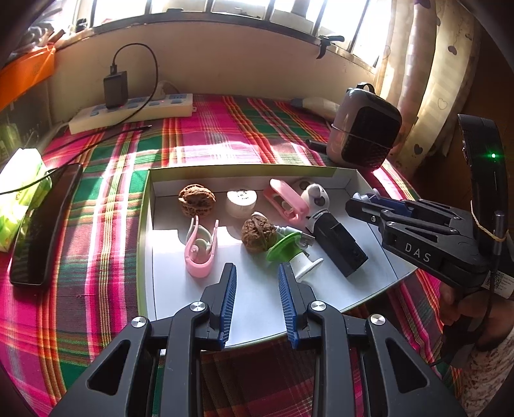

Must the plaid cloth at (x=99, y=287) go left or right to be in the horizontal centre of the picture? Right.
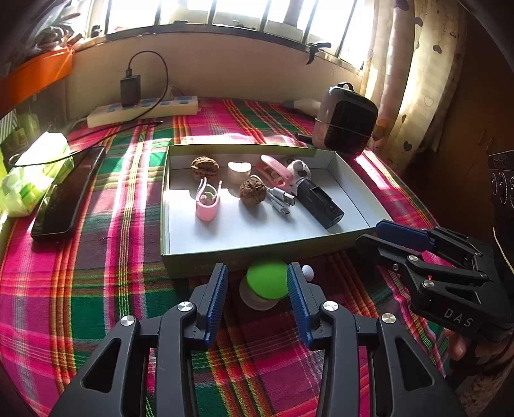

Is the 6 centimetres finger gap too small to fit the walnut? No.
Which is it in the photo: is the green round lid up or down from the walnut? Down.
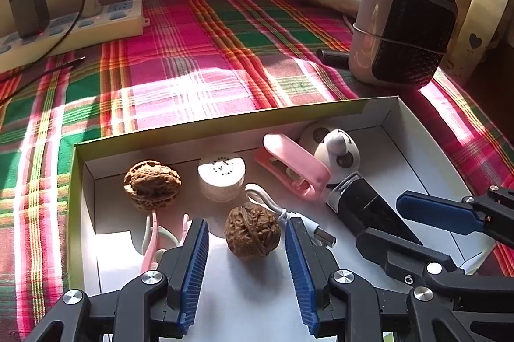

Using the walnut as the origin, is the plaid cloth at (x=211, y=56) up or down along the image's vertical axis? Up.
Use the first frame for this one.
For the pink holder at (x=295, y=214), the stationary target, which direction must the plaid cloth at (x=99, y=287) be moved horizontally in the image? Right.
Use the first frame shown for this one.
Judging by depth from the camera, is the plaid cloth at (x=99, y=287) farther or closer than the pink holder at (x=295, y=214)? Closer.
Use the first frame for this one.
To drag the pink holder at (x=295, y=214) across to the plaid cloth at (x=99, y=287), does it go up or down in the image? Down.
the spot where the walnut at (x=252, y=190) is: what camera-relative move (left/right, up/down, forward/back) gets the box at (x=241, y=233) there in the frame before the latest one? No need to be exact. Right by 1 centimetre, up by 4 centimetres, forward by 1 centimetre.
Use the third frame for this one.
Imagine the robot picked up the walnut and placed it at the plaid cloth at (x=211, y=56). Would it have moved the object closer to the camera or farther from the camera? Farther.
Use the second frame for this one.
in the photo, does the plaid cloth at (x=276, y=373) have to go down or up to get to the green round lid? Up.
